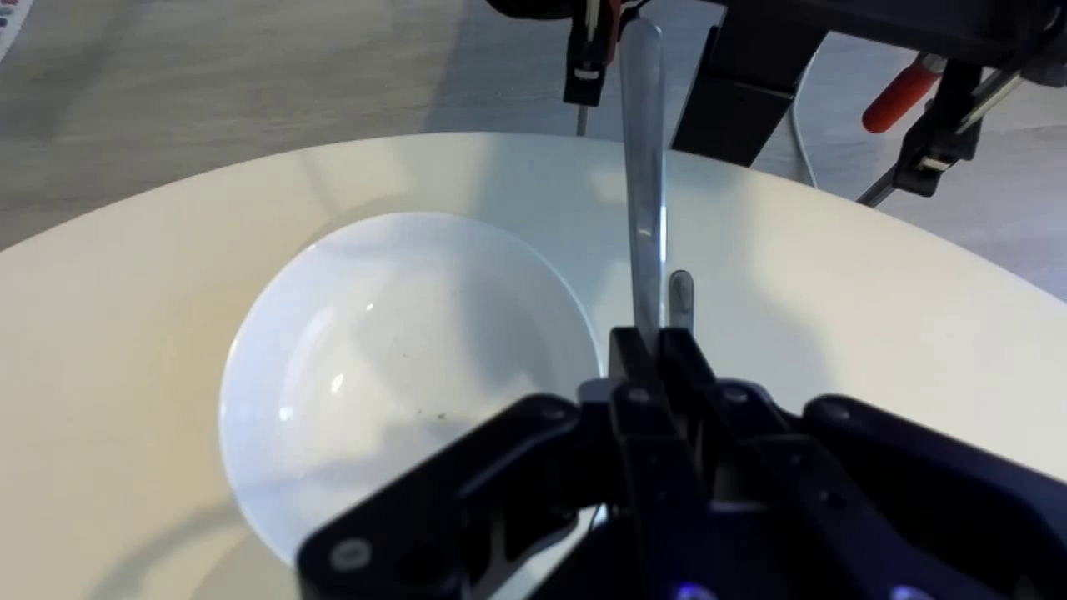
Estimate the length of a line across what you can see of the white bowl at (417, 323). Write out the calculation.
Physical span ≈ 17.2 cm
Edges: (221, 451), (544, 260)
Span in pixels = √((544 − 221)² + (451 − 260)²) = 375 px
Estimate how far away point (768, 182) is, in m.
0.353
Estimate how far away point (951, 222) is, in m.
1.133
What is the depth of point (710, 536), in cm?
8.0
